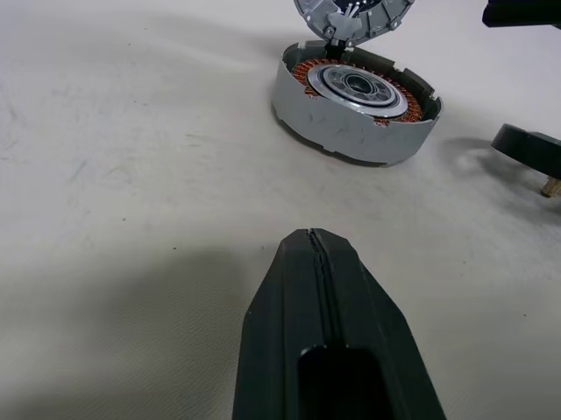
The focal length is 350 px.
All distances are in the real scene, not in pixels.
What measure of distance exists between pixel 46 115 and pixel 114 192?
0.199ft

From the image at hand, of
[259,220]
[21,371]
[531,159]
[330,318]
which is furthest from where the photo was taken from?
[531,159]

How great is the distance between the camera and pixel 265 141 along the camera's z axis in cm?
17.7

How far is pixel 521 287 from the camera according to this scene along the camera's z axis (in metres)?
0.143

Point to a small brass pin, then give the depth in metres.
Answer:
[551,187], 0.198 metres

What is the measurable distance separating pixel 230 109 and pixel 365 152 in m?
0.077

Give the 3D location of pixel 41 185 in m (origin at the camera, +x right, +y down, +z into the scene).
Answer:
(-0.088, -0.009, 0.125)

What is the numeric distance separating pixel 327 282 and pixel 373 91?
0.157 m

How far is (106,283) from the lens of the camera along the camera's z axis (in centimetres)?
10.5

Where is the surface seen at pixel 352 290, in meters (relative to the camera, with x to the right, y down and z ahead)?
(0.014, 0.016, 0.067)

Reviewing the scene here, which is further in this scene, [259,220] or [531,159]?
[531,159]

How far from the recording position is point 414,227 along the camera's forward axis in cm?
15.5

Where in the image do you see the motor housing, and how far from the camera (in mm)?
(355, 100), 181 mm

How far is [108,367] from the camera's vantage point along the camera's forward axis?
0.294ft

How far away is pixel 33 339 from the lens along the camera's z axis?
0.296 feet

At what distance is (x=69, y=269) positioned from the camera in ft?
0.345

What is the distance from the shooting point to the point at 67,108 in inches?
6.27

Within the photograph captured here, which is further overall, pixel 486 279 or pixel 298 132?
pixel 298 132

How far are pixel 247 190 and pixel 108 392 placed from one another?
0.088 meters
